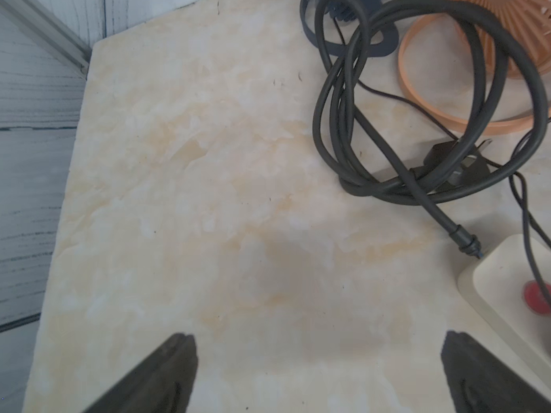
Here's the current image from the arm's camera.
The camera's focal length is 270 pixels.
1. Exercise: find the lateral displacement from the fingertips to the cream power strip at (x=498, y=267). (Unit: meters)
right 0.109
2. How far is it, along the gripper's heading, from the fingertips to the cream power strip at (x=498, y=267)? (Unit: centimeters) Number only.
5.7
